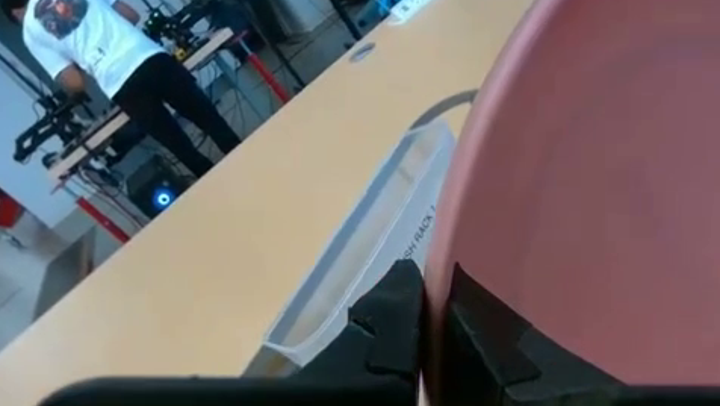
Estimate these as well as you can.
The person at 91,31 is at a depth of 224.8 centimetres.
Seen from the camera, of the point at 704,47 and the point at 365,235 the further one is the point at 365,235.
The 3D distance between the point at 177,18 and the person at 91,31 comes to 87.3 centimetres.
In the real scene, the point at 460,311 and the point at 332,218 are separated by 59.5 centimetres, point to point.
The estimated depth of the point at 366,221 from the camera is 36.2 centimetres.
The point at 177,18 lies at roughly 303.9 centimetres from the camera.
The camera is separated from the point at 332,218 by 67.3 centimetres.
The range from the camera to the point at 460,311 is 8.0 centimetres.
